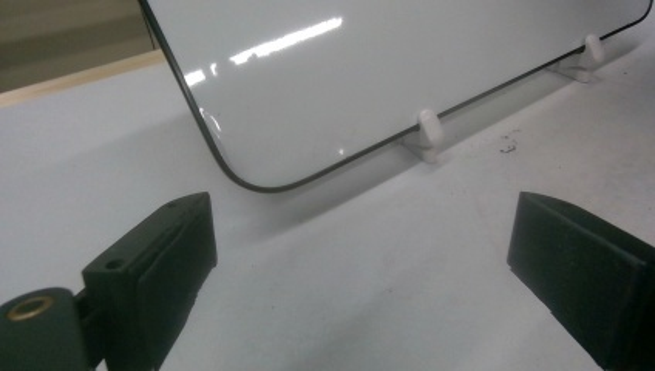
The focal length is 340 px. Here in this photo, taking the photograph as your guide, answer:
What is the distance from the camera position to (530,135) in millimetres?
235

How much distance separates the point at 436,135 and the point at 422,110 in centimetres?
1.8

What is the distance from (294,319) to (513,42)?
233 mm

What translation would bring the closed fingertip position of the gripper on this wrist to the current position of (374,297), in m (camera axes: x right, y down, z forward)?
(0.013, 0.048, 0.050)

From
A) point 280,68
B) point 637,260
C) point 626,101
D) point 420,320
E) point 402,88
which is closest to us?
point 637,260

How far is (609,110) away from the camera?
0.25 m

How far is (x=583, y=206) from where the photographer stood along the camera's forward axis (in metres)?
0.19

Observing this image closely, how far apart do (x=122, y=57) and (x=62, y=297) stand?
1448mm

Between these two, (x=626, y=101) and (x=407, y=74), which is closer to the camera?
(x=407, y=74)

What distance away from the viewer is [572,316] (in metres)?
0.07

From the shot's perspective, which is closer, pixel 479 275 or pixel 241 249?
pixel 479 275

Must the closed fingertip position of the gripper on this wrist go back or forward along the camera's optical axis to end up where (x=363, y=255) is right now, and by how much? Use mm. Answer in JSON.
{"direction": "forward", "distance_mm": 66}

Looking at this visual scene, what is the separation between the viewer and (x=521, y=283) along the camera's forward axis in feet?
0.53

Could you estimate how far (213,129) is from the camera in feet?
0.55

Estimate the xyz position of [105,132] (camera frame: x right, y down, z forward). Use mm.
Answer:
(-180, -43, 272)

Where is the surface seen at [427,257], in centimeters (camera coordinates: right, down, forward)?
(5.3, 3.8, 17.5)

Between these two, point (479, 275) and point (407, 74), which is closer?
point (479, 275)

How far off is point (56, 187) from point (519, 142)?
1.063ft

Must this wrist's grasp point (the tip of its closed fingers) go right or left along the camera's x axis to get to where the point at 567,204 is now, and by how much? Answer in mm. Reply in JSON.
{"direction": "right", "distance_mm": 48}

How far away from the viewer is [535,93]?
10.56 inches

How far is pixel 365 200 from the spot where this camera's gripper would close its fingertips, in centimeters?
9.4

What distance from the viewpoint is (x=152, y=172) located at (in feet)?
0.77

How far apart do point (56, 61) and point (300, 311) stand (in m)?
1.42

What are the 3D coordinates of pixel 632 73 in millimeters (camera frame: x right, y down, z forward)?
(256, -93, 278)

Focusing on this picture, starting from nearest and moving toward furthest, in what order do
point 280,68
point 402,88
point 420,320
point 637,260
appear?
1. point 637,260
2. point 420,320
3. point 280,68
4. point 402,88

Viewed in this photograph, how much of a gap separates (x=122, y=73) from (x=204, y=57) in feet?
0.76

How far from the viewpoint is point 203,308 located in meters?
0.17
